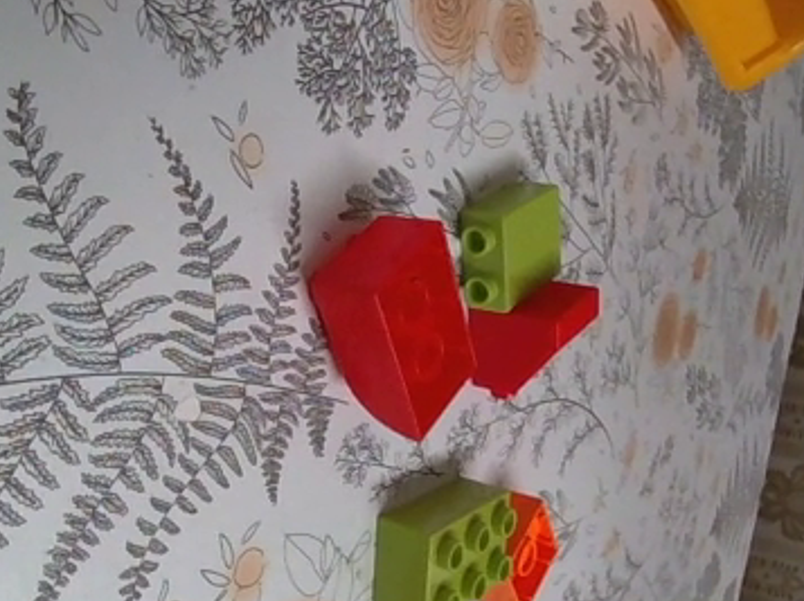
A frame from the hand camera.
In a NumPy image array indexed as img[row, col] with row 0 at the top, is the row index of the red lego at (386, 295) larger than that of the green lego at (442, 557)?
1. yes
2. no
2
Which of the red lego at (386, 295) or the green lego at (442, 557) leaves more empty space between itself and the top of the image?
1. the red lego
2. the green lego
2
